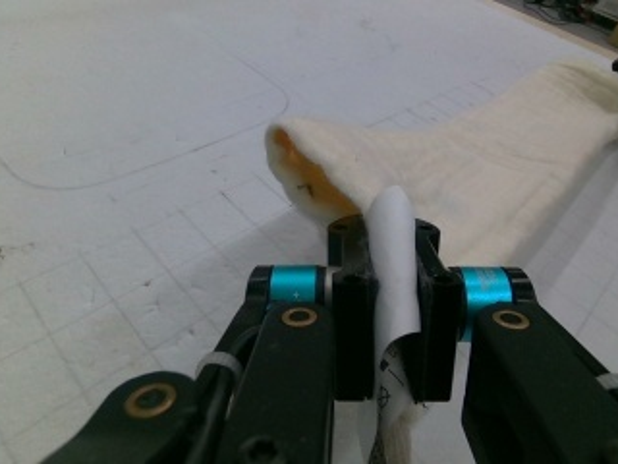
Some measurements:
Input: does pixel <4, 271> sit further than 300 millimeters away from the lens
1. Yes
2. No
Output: 2
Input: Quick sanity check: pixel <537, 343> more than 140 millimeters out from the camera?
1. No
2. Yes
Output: 1
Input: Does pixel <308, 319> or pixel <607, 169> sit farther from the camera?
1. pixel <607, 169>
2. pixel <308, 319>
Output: 1
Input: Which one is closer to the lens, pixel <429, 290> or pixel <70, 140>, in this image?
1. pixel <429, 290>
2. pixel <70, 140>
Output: 1
